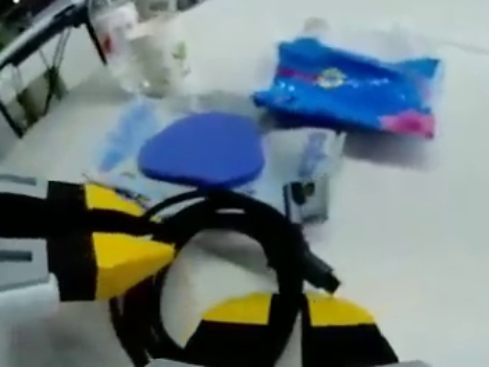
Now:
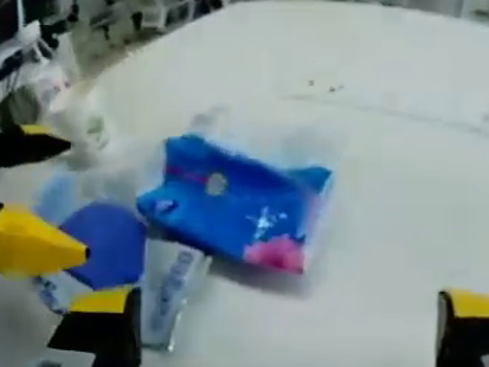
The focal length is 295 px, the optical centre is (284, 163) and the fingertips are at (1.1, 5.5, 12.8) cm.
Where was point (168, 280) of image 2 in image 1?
[306, 156]
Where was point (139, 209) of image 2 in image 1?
[257, 103]
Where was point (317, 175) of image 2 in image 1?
[426, 66]
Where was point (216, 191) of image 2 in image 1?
[333, 83]
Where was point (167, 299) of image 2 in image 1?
[309, 171]
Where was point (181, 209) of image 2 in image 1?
[302, 99]
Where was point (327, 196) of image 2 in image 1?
[440, 81]
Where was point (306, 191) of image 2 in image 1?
[419, 78]
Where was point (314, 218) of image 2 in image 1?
[435, 96]
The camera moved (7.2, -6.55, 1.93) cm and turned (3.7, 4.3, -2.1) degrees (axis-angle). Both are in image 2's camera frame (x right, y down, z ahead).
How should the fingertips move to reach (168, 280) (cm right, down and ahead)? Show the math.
Match in image 1: (306, 156)
Lens distortion: too large to triangulate
Depth ≈ 16.6 cm
Right of the camera ≈ -7.4 cm
Down from the camera ≈ 7.4 cm
Offset = (right, down, depth) - fingertips = (-7.4, 7.4, 16.6) - (1.1, 5.5, 12.8) = (-8.5, 1.9, 3.8) cm
Between the fingers? no
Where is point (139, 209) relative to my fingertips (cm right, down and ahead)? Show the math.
Match in image 1: (257, 103)
Lens distortion: too large to triangulate
Depth ≈ 19.6 cm
Right of the camera ≈ -10.7 cm
Down from the camera ≈ 3.4 cm
Offset = (right, down, depth) - fingertips = (-10.7, 3.4, 19.6) - (1.1, 5.5, 12.8) = (-11.8, -2.1, 6.8) cm
Between the fingers? no
